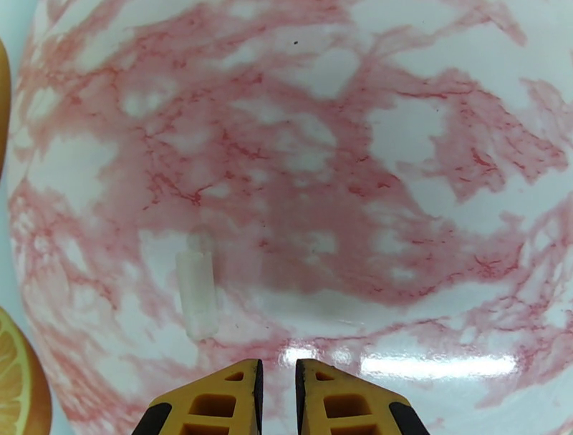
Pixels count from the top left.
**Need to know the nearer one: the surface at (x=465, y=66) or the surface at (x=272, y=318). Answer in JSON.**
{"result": "surface at (x=465, y=66)"}

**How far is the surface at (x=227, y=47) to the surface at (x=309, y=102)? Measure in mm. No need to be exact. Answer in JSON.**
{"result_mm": 43}

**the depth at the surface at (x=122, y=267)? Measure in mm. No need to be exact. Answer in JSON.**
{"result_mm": 141}

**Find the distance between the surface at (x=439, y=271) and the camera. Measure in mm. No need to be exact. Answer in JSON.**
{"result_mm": 99}

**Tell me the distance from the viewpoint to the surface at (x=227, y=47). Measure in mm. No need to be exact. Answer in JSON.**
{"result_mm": 108}

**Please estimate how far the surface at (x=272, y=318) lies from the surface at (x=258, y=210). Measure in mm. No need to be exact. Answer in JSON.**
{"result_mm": 44}

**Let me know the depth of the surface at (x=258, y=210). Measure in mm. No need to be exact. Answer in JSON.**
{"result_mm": 115}

